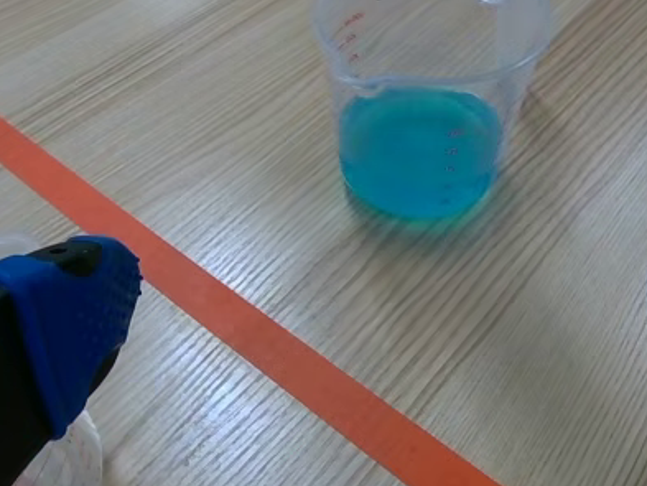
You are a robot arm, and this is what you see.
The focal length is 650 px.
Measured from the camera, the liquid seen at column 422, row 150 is 25.7 centimetres away.
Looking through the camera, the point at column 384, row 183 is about 27.7 centimetres away.
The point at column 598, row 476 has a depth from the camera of 21.4 centimetres.
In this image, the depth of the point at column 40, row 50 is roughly 39.7 centimetres.
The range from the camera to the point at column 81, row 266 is 9.8 centimetres.
